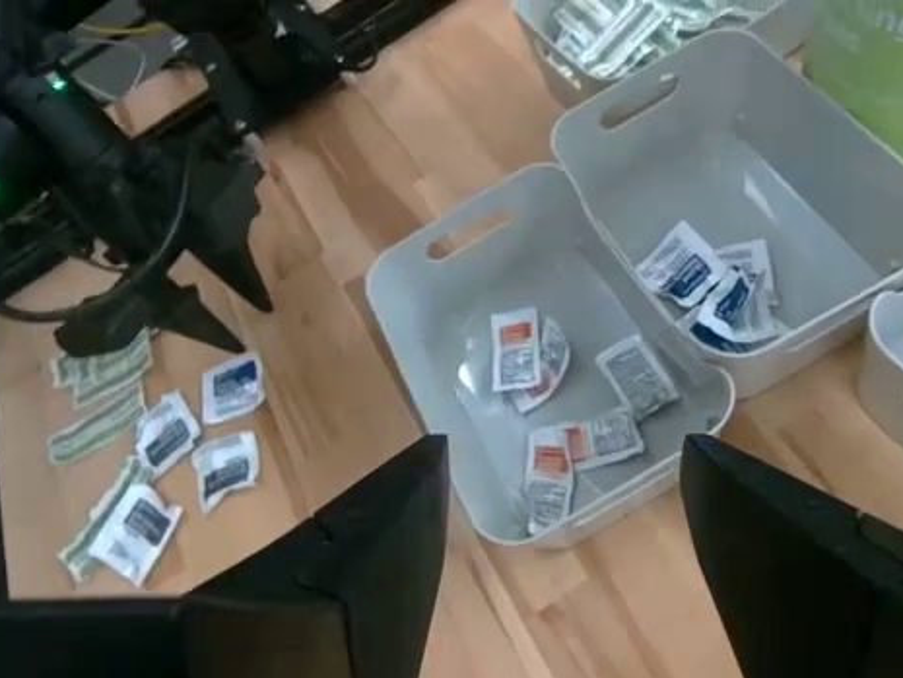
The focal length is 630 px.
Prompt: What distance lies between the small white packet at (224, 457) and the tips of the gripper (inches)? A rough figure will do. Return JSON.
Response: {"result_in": 16}

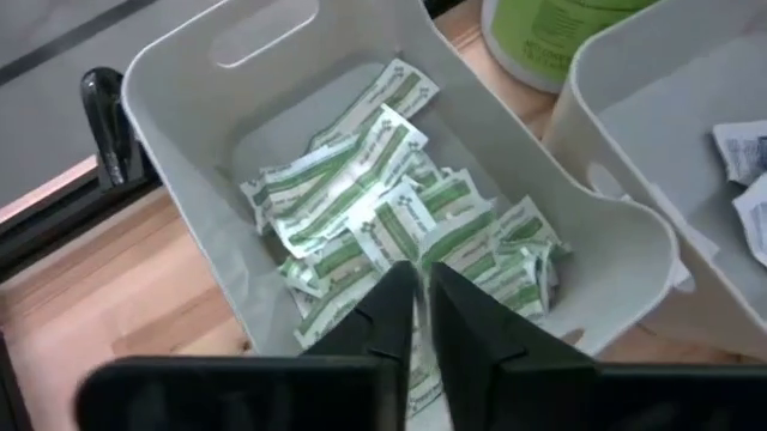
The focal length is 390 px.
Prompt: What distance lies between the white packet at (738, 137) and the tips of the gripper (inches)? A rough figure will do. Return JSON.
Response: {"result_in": 8}

